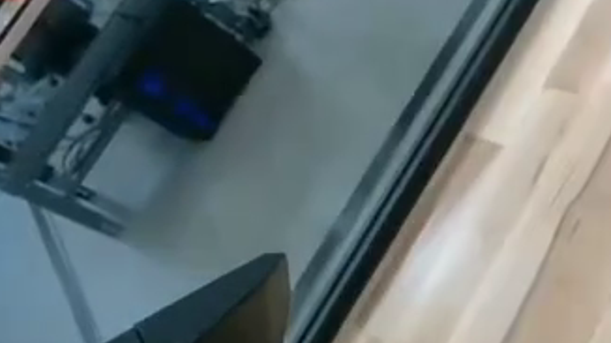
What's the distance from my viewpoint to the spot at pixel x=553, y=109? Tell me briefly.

Roughly 42.5 cm from the viewpoint.

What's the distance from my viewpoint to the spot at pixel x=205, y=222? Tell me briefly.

Roughly 259.0 cm from the viewpoint.

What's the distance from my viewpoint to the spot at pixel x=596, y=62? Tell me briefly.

Roughly 41.5 cm from the viewpoint.

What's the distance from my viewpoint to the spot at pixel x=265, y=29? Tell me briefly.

Roughly 300.1 cm from the viewpoint.

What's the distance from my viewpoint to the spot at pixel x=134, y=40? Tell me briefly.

Roughly 256.0 cm from the viewpoint.

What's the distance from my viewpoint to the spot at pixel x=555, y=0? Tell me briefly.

Roughly 47.7 cm from the viewpoint.

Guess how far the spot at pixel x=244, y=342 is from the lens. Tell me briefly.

8.7 cm or so.

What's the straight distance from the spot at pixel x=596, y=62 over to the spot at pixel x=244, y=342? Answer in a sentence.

I get 40.9 cm.

